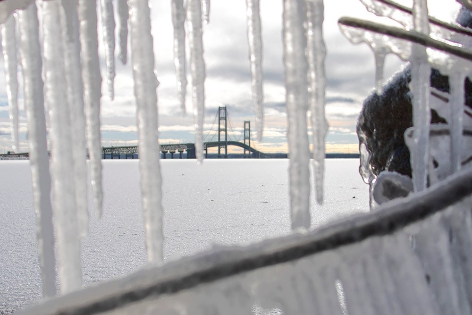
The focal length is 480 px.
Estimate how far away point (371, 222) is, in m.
0.465
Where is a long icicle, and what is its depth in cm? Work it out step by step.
Pixel: (38, 144)
Edge pixels: (29, 7), (50, 295)
Span in pixels = √((50 − 29)² + (295 − 7)²) = 289 px
Physical span ≈ 33.6 cm
Depth = focal length × physical span ÷ span in pixels = 480 × 33.6 ÷ 289 = 55.8 cm
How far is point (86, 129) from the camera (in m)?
0.578
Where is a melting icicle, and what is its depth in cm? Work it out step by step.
Pixel: (456, 118)
Edge pixels: (454, 172), (456, 72)
Span in pixels = √((456 − 454)² + (172 − 72)²) = 100 px
Physical span ≈ 13.6 cm
Depth = focal length × physical span ÷ span in pixels = 480 × 13.6 ÷ 100 = 65.3 cm
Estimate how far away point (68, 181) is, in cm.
53.3
